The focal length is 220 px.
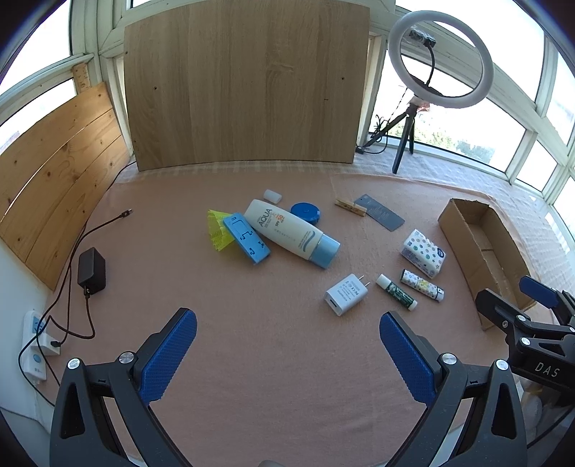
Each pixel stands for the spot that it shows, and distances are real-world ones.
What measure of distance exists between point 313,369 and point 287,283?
121 mm

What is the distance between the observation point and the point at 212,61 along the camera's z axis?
320 mm

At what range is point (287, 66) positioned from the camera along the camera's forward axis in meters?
0.34

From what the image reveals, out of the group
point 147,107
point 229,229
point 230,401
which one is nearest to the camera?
point 230,401

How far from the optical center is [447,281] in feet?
1.00

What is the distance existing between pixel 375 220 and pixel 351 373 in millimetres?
268

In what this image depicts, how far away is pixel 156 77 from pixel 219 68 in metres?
0.15

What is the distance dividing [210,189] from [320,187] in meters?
0.22

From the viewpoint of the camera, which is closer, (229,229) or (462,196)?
(229,229)

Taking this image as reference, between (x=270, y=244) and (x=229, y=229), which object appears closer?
(x=229, y=229)

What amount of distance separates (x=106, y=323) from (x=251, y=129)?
0.47 m

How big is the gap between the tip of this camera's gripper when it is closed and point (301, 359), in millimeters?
145

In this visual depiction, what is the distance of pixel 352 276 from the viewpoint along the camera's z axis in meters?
0.28

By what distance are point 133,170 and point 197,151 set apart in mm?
208

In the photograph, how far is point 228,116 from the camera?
1.343ft

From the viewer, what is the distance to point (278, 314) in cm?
27.0

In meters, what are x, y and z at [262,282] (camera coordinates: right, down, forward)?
(-0.036, 0.051, 0.297)

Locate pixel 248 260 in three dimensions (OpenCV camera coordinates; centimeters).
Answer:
(-5.8, 2.2, 31.7)

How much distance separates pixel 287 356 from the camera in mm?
237

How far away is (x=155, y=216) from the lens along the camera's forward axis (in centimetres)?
36.5

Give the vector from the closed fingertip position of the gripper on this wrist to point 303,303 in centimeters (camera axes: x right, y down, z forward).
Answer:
(1.9, 4.1, 15.0)

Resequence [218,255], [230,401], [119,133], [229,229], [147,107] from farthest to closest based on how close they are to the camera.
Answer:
[119,133] > [147,107] > [218,255] > [229,229] > [230,401]

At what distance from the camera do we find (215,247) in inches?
12.92

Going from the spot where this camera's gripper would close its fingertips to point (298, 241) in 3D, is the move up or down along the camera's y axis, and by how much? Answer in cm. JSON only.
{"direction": "up", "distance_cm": 3.9}

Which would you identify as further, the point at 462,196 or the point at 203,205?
the point at 462,196

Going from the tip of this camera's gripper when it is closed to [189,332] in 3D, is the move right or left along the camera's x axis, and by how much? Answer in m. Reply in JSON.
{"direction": "left", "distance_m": 0.049}

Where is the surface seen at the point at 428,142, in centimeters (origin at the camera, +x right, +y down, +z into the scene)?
(50.0, -36.7, 61.3)
